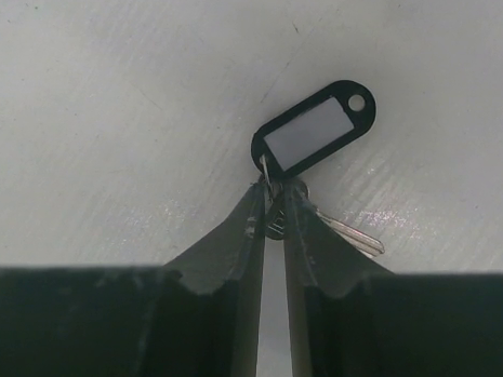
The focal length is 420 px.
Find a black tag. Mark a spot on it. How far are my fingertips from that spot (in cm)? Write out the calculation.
Where the fingertips would meet: pixel (273, 195), depth: about 14.9 cm
Black tag: pixel (339, 113), depth: about 15.3 cm
Ahead = object depth - fingertip depth = 15.3 - 14.9 = 0.4 cm
Right of the fingertips: about 2.4 cm
Down from the fingertips: about -2.9 cm
Straight-line distance = sqrt(ahead^2 + right^2 + down^2) = sqrt(0.4^2 + 2.4^2 + (-2.9)^2) = 3.8 cm
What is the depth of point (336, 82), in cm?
15.3
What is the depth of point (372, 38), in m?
0.153
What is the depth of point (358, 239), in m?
0.155
